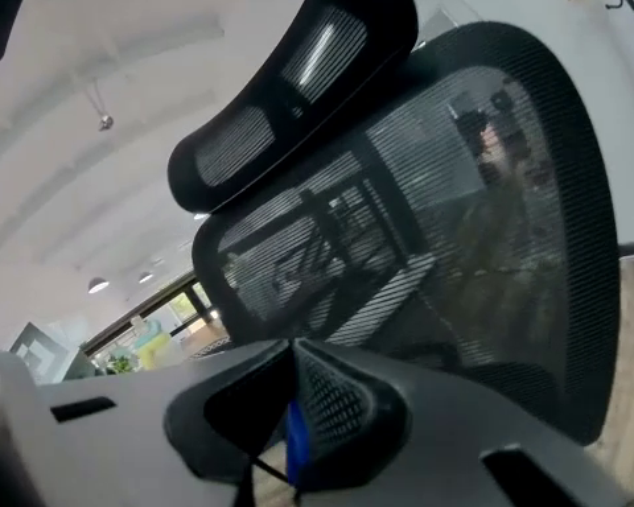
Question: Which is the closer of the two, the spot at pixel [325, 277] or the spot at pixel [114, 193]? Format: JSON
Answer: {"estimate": "spot at pixel [325, 277]"}

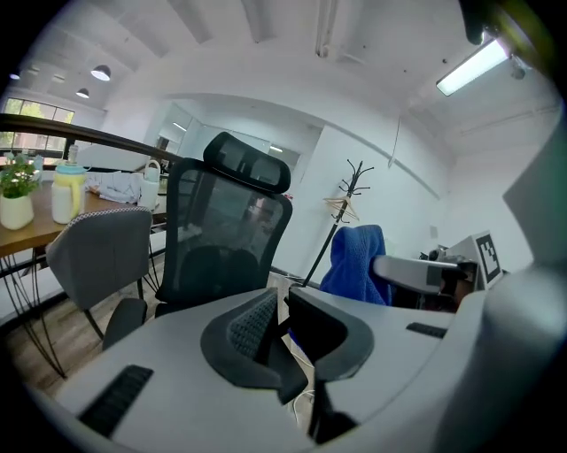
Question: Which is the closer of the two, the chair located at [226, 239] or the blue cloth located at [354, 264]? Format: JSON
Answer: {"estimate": "blue cloth"}

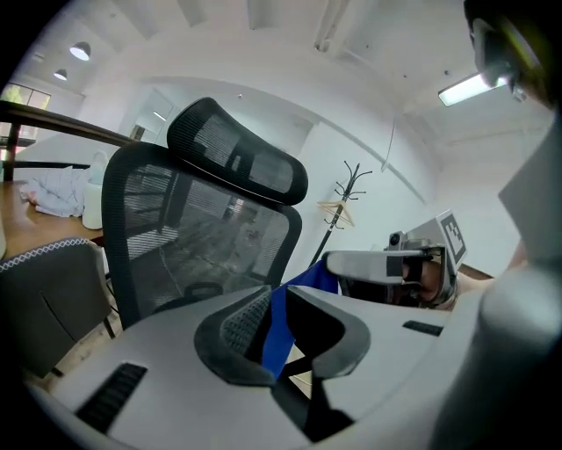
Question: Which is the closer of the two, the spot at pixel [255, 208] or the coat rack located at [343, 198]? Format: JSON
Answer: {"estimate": "spot at pixel [255, 208]"}

